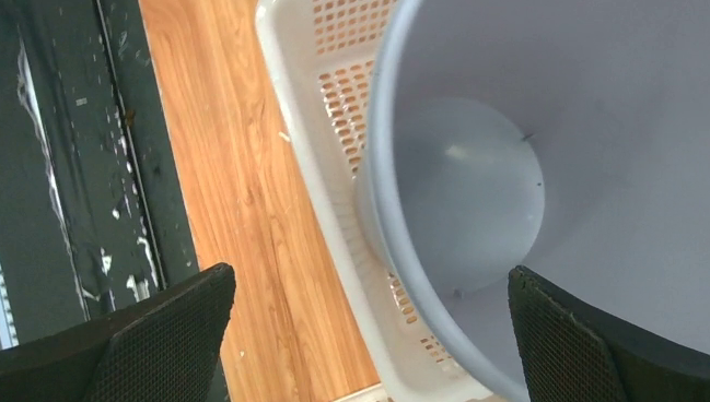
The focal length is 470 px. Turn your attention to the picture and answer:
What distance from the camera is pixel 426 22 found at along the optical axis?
0.20m

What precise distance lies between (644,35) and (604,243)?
0.16m

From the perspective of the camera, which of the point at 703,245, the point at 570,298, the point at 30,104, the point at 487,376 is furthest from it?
the point at 30,104

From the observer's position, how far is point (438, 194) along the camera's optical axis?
465mm

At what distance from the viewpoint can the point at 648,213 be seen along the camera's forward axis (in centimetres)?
32.4

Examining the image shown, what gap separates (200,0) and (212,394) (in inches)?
14.46

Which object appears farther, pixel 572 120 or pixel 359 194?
pixel 359 194

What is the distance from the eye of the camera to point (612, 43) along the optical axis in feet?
0.98

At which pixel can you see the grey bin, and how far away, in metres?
(629,118), 0.335 metres

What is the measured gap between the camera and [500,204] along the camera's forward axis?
0.47 meters

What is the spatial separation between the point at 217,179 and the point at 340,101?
0.14 meters

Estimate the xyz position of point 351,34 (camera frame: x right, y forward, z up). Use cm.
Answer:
(-0.2, 42.8, 15.0)

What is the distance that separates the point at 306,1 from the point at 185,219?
0.22 meters

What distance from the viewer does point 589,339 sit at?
0.280ft

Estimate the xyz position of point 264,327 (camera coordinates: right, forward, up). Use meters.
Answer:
(-0.082, 0.435, -0.116)

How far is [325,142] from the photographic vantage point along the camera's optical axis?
1.505 feet

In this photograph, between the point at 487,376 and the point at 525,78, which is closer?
the point at 487,376

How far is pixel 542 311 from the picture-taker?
11.2cm
